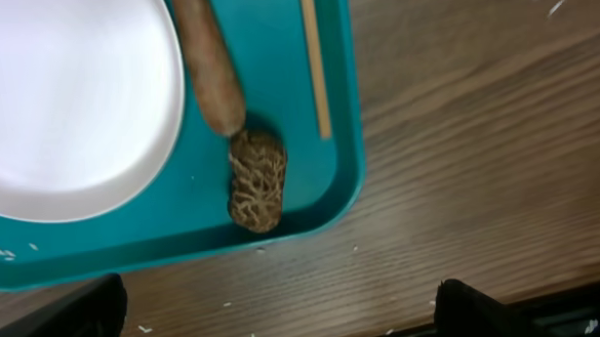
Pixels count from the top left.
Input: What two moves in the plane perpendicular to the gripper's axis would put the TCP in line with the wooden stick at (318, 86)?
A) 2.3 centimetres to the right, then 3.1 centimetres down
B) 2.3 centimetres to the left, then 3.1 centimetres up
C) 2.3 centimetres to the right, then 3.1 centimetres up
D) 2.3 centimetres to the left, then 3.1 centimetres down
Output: C
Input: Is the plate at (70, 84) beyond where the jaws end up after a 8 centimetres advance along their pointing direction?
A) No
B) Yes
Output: B
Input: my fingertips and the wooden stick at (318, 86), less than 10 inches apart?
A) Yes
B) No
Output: A
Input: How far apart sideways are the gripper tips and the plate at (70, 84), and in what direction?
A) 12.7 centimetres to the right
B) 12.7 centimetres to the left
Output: B
